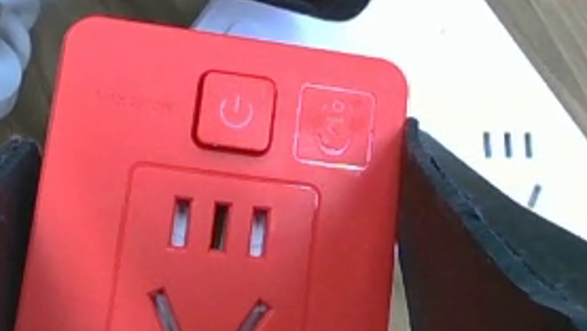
Operator: To wedge a folded napkin into the gap between the white triangular power strip and the power button at pixel (234, 115), which side of the power button at pixel (234, 115) should it go against, from the camera's view: right or left?
Robot: right
Operator: Consider two statements: the white triangular power strip is to the right of the power button at pixel (234, 115), and the white triangular power strip is to the left of the power button at pixel (234, 115). Which statement holds, the second claim or the first claim?
Robot: the first claim
